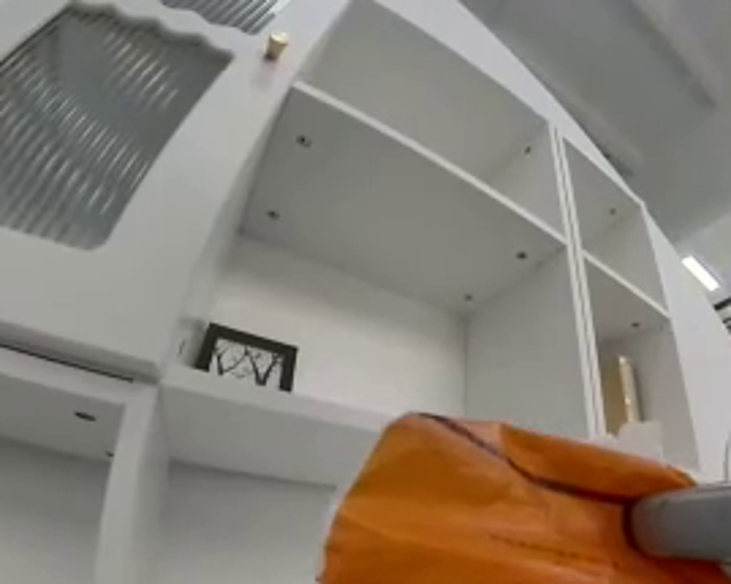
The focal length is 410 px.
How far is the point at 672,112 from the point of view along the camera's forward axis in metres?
2.60

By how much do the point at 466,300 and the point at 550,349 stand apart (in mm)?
207

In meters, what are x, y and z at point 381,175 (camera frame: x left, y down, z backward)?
(-0.016, -0.136, -0.496)

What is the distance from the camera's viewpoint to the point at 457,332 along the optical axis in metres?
0.67

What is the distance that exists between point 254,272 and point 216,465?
251 millimetres

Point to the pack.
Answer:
(482, 528)

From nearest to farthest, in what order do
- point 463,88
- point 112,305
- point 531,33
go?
1. point 112,305
2. point 463,88
3. point 531,33

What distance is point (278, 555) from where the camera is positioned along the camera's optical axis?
402 millimetres

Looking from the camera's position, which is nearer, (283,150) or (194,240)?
(194,240)

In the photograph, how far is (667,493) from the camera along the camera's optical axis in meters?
0.11

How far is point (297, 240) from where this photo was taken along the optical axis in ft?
1.96

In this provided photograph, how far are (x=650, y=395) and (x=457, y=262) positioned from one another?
0.40 metres

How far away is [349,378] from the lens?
0.55 m

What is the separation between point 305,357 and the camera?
537 mm

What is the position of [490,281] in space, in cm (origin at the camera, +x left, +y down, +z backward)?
(-18.7, -2.2, -61.5)

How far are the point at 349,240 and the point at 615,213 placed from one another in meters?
0.58

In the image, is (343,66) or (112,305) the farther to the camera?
(343,66)

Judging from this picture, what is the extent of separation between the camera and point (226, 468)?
0.43 m
